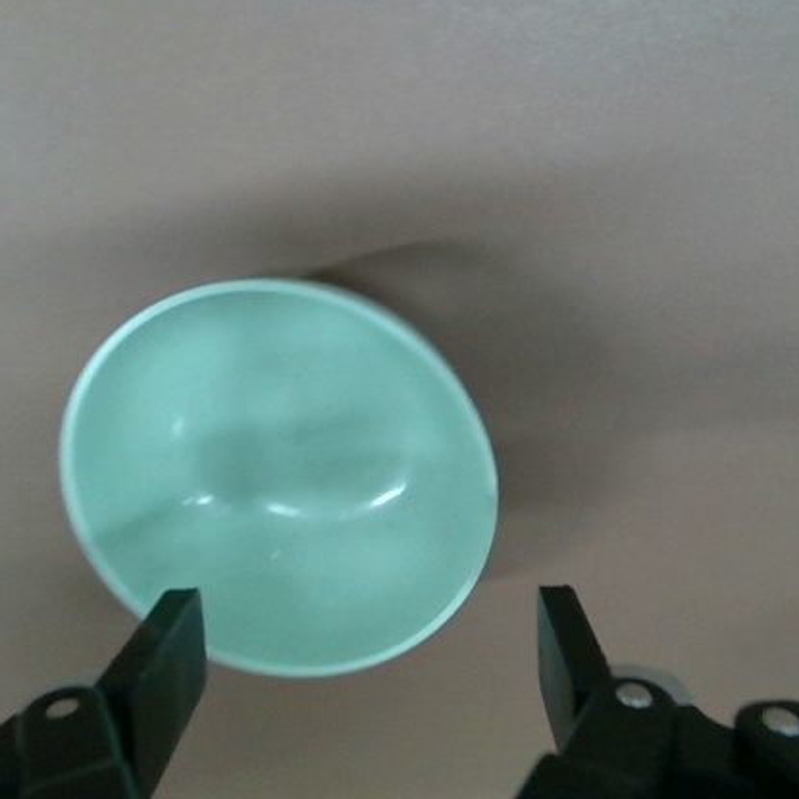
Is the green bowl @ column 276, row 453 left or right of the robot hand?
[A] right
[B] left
[B]

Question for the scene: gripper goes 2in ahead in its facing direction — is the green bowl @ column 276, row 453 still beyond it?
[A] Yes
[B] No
[A]

